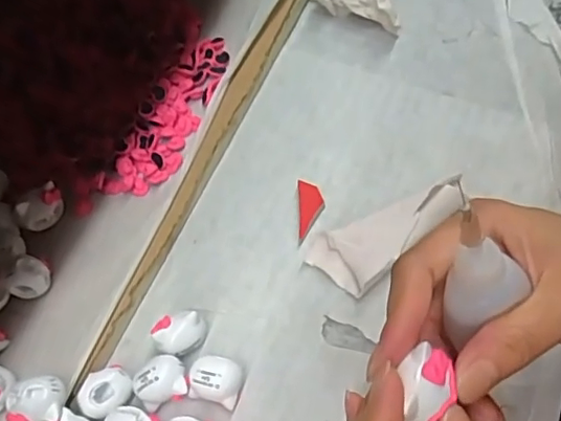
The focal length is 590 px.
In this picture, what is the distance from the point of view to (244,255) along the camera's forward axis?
0.334m

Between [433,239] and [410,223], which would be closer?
[433,239]

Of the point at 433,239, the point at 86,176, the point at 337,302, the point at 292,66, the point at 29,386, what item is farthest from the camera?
the point at 292,66

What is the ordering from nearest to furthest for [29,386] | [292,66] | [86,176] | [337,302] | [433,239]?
[433,239] < [29,386] < [337,302] < [86,176] < [292,66]

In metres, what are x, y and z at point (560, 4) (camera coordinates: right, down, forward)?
(0.206, -0.151, 0.428)

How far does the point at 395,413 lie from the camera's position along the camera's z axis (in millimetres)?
180

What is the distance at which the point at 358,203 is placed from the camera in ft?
1.128

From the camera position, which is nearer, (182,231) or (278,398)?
(278,398)

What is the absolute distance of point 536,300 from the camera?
7.76 inches

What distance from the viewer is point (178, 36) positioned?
1.318ft

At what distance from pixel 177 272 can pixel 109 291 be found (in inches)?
1.46

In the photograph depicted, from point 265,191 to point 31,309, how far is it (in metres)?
0.141

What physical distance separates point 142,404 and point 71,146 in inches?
6.21

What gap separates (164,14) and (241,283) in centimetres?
20.1

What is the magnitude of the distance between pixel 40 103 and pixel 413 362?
292 mm

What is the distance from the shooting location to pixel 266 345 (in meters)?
0.306

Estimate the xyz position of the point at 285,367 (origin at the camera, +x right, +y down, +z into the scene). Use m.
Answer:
(0.002, 0.079, 0.298)

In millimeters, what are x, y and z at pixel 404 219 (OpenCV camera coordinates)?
(68, 5, 322)

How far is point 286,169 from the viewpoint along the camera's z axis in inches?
14.24

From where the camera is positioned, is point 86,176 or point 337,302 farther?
point 86,176

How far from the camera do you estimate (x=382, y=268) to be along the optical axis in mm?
309

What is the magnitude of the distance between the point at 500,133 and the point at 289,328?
0.593ft

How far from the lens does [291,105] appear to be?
389 mm
